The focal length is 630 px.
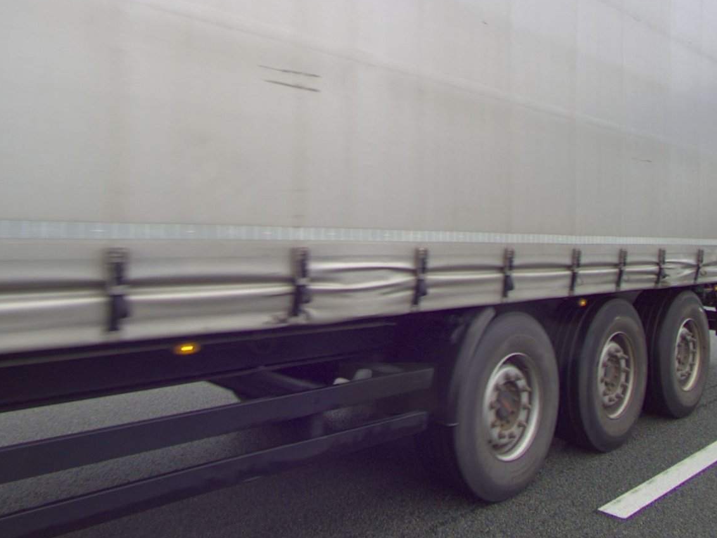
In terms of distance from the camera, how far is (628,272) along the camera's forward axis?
4.45 metres

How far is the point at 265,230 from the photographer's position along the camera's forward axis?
225cm

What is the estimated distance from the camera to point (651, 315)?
202 inches

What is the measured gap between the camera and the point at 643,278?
4.63 metres

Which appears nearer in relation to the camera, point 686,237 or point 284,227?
point 284,227

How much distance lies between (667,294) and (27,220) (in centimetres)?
459

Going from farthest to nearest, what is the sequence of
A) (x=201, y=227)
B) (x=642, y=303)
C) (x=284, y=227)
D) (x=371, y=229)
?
(x=642, y=303) → (x=371, y=229) → (x=284, y=227) → (x=201, y=227)

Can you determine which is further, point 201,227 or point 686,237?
point 686,237

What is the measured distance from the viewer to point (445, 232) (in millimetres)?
2977

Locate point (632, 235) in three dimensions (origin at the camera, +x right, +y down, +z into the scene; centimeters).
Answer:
(188, -23, 443)

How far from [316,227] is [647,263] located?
3.17 metres

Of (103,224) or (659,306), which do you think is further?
(659,306)

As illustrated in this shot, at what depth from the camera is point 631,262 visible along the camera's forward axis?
14.6ft

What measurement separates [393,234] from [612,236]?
216 centimetres

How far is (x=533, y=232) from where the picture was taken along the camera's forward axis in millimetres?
3544

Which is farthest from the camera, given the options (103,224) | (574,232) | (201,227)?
(574,232)

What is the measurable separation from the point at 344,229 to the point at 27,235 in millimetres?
1162

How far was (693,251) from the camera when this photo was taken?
5.26 metres

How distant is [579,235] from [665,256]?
4.31 feet

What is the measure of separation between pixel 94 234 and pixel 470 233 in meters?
1.83

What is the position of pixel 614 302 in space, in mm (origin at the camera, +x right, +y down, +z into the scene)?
(1783, 218, 4536)

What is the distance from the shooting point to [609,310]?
4387mm

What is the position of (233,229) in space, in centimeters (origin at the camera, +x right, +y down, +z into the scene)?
(-44, -14, 216)
